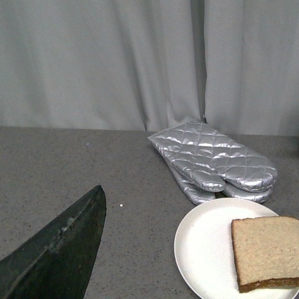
gripper has to go left to reach the bread located at x=282, y=251? (yes/no)
no
Say whether I should move up or down, in my camera's view, to point at the bread located at x=282, y=251.
down
